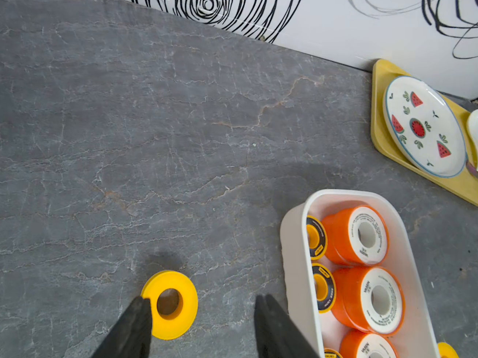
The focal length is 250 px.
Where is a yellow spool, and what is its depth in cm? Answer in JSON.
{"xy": [169, 326], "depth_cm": 24.0}
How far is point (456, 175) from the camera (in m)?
0.455
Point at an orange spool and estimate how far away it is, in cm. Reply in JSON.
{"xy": [357, 230], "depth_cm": 31.3}
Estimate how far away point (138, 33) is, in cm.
36.5
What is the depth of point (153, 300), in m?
0.243
